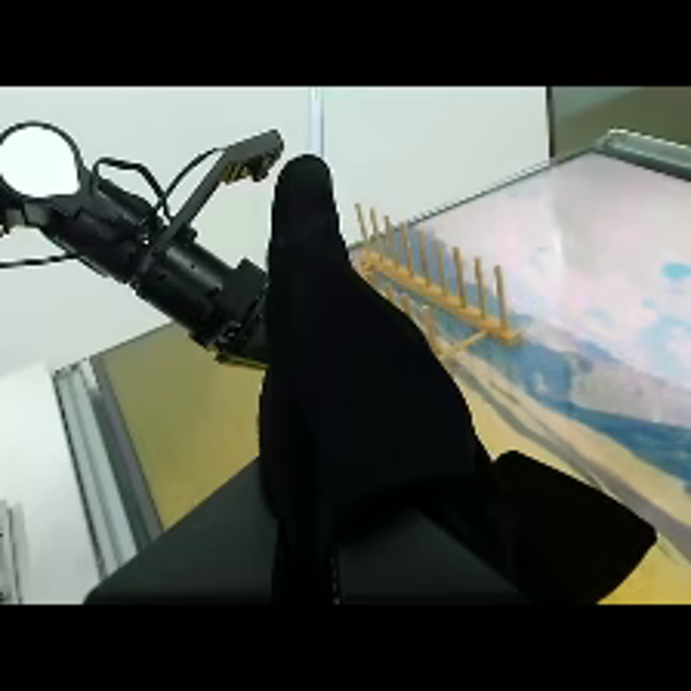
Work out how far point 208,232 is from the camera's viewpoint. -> roughly 111cm
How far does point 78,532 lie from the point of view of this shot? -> roughly 78cm
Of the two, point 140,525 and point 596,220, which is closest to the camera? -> point 140,525
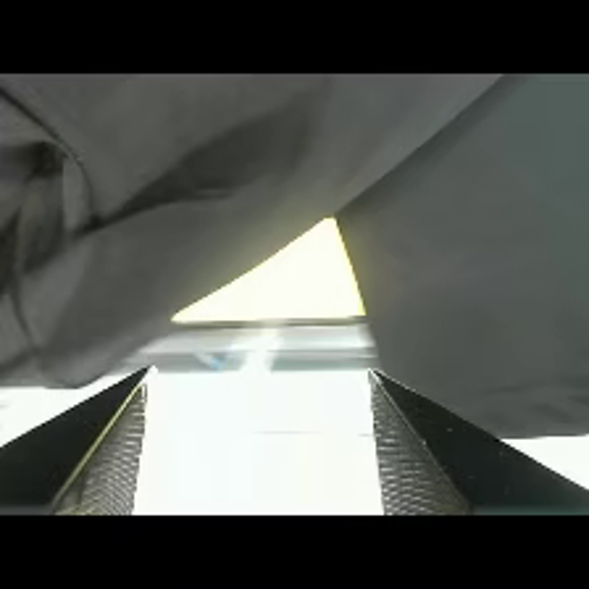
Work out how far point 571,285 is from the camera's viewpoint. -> roughly 27cm
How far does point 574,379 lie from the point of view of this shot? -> roughly 30cm
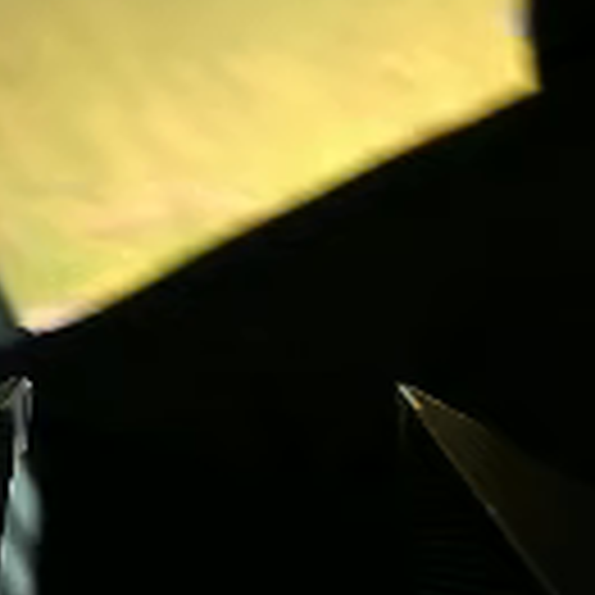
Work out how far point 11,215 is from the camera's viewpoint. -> roughly 47cm
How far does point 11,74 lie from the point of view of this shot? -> roughly 49cm
